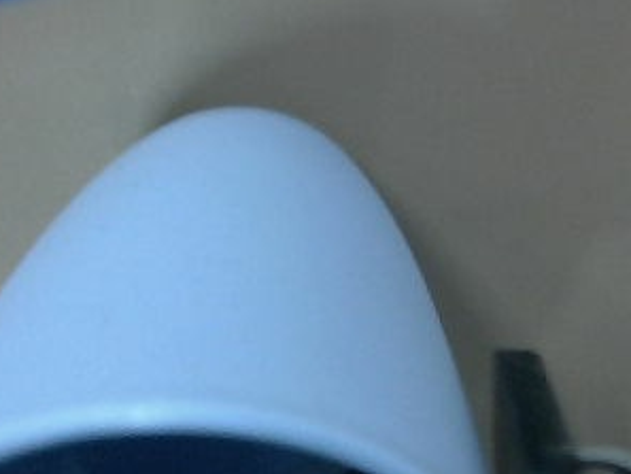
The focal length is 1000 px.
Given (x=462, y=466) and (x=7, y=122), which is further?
(x=7, y=122)

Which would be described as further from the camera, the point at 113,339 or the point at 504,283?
the point at 504,283

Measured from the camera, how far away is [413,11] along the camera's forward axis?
198mm

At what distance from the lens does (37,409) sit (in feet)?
0.40

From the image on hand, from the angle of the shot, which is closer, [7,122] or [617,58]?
[617,58]

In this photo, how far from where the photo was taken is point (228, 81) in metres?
0.21

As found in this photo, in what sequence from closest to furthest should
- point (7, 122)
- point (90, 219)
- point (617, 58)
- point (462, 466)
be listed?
point (462, 466)
point (90, 219)
point (617, 58)
point (7, 122)

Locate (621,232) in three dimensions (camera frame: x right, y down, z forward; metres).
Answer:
(0.065, -0.001, 0.206)

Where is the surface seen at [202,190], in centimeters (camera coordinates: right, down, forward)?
(-1.9, -0.8, 16.7)

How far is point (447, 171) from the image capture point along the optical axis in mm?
207

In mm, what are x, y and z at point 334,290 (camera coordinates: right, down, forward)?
(3, 8, 149)

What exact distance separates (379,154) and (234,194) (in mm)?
51

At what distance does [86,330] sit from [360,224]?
0.182 ft

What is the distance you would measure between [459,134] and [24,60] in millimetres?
93

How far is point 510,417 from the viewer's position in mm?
151

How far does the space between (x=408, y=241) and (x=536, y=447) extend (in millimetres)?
85

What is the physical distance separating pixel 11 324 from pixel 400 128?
0.09 metres

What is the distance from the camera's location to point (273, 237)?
0.16 m

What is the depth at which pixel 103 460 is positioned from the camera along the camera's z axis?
7.46 inches

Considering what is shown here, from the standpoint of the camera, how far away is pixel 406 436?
4.99 inches

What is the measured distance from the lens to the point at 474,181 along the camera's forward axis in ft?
0.68

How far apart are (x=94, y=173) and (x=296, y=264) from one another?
3.19 inches

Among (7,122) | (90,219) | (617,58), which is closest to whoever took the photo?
(90,219)
